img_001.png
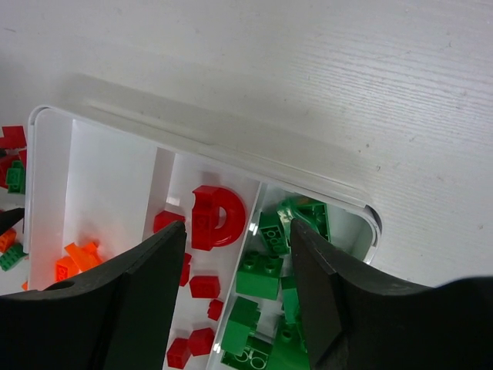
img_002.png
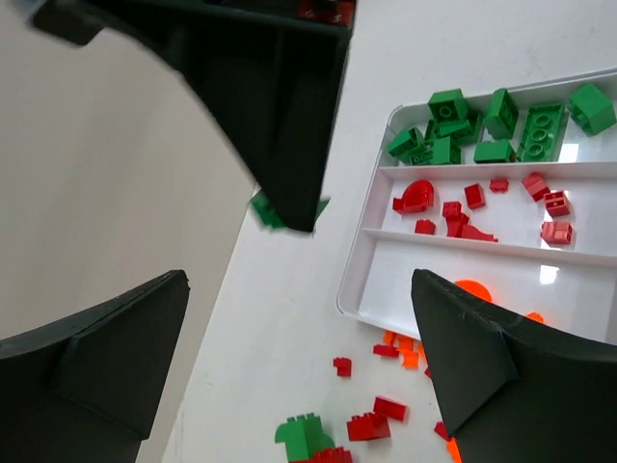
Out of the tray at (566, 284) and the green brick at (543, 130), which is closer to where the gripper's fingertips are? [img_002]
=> The tray
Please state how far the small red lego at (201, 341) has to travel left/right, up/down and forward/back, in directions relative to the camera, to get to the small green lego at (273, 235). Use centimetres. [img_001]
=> Right: 6.1 cm, up: 10.4 cm, back: 4.8 cm
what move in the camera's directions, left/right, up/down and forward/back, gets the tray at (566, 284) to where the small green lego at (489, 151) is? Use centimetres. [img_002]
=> Left: 4.2 cm, up: 12.6 cm, forward: 5.4 cm
